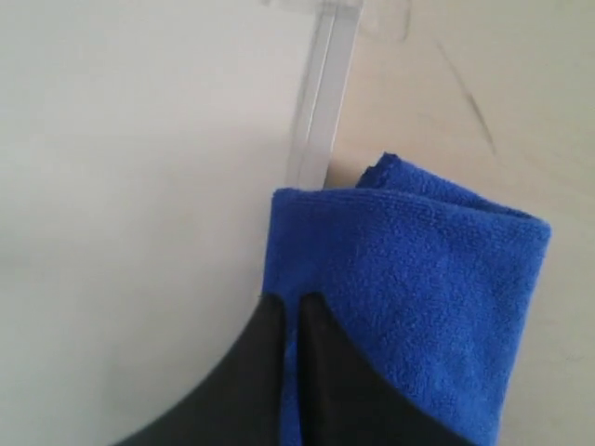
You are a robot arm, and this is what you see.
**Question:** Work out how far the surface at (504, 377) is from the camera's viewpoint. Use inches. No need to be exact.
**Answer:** 5 inches.

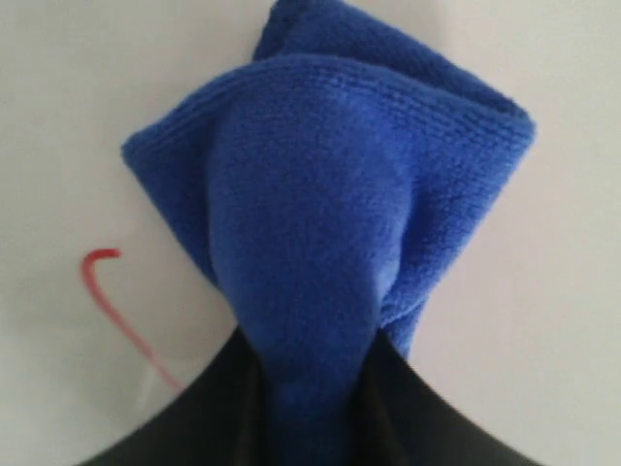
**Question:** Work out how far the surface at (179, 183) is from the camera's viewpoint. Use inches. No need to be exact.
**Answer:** 4 inches.

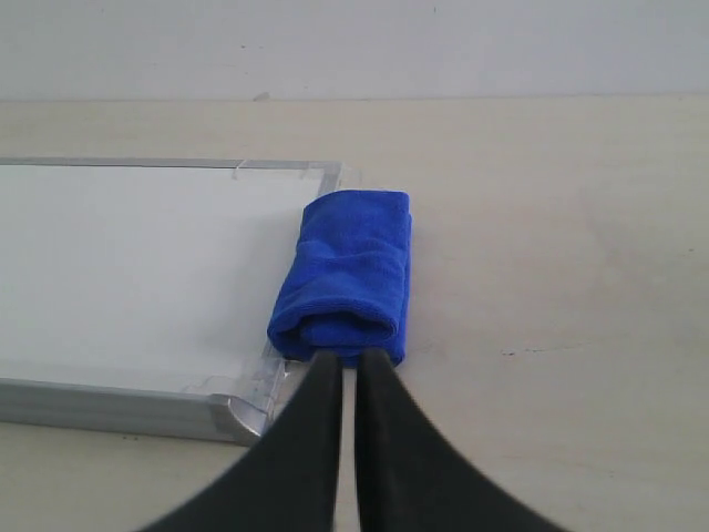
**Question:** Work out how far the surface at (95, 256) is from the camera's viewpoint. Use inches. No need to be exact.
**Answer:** 17 inches.

